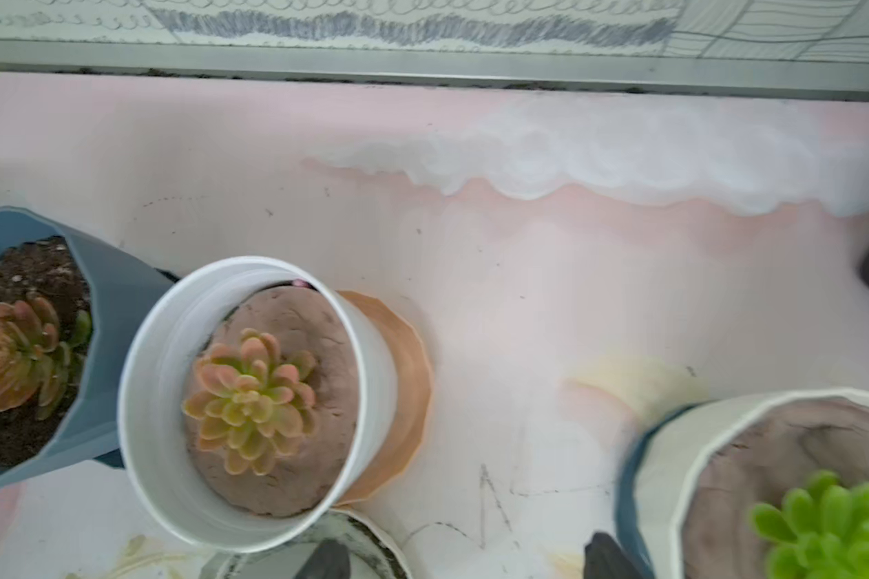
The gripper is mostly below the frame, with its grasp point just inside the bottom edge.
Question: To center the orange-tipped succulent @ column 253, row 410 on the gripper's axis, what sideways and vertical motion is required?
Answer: left 10.2 centimeters; down 5.8 centimeters

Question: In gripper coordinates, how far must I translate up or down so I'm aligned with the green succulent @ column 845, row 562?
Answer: down 7.4 centimeters

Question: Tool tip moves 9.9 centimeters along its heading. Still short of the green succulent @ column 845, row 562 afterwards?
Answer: no

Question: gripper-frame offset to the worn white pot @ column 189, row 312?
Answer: left 14.6 centimeters; down 2.9 centimeters; forward 15.2 centimeters

